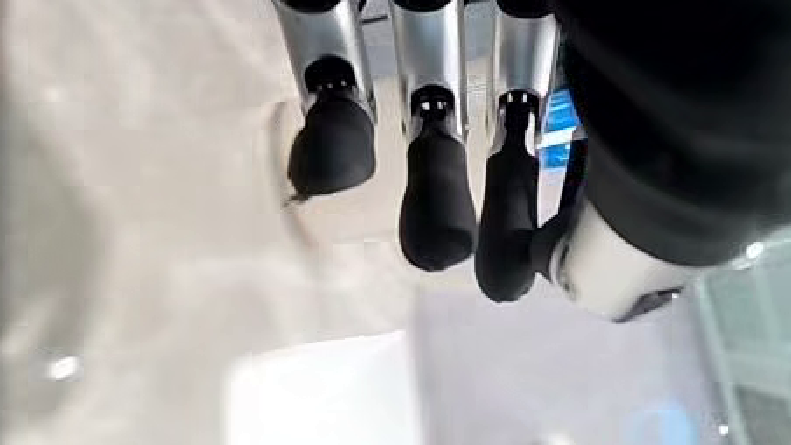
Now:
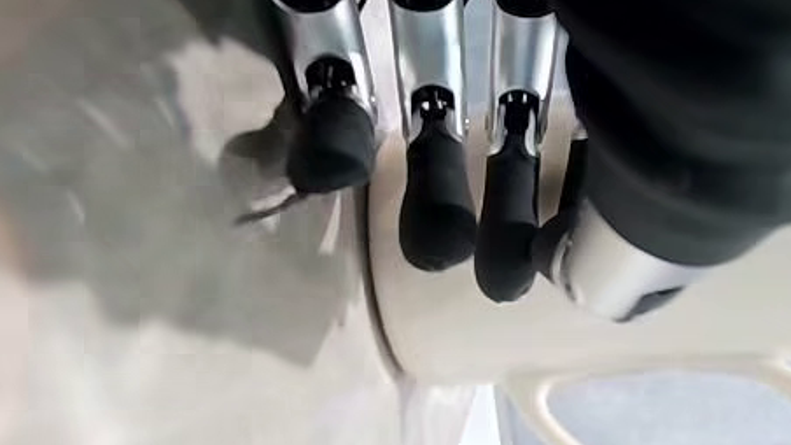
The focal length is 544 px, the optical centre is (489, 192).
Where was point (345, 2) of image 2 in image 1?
on the gripper
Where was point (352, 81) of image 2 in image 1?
on the gripper
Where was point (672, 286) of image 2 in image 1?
on the gripper
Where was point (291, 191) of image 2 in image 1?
on the gripper
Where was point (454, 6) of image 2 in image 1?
on the gripper
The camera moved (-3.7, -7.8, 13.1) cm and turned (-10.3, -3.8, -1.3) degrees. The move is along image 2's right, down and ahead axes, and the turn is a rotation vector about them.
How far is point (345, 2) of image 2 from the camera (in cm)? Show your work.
Same point in image 1: it moves with the camera, so can't triangulate
Estimated depth ~ 11.2 cm
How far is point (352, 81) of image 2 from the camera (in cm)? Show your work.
Same point in image 1: it moves with the camera, so can't triangulate
Estimated depth ~ 12.0 cm
